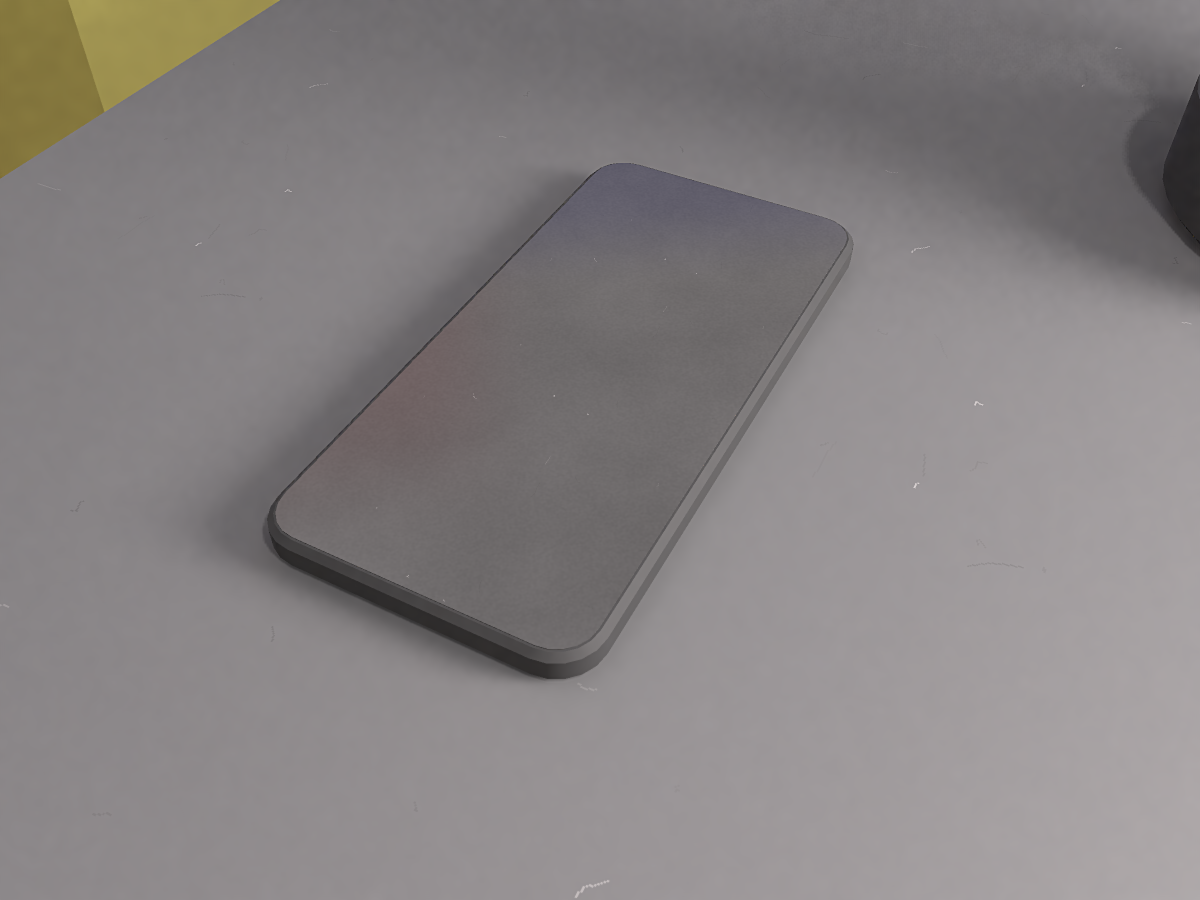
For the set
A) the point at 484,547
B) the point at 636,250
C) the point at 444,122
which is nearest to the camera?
the point at 484,547

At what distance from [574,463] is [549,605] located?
0.123ft

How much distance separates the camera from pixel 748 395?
0.861 feet

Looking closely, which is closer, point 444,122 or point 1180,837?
point 1180,837

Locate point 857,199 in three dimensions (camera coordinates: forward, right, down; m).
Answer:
(0.332, 0.073, -0.071)

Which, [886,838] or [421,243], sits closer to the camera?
[886,838]

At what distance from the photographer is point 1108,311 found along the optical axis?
297mm

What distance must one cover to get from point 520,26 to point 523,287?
0.159 m

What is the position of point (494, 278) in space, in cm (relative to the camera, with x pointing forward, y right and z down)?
(29.2, -2.6, -4.3)

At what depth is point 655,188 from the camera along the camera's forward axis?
0.321 m

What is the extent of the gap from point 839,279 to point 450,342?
0.335 ft

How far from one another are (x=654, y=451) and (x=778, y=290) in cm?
6.5

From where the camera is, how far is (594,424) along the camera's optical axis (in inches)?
10.05

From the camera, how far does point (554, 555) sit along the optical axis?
0.229 meters

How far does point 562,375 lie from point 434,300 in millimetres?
51

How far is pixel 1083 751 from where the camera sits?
20.9cm

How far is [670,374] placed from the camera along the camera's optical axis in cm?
26.7

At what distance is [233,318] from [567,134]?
121 mm

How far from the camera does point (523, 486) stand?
242 mm

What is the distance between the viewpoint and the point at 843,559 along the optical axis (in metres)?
0.240

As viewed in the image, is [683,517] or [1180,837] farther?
[683,517]

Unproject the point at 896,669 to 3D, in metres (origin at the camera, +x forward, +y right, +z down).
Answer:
(0.221, 0.056, 0.041)

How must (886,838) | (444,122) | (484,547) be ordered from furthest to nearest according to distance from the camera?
(444,122) → (484,547) → (886,838)
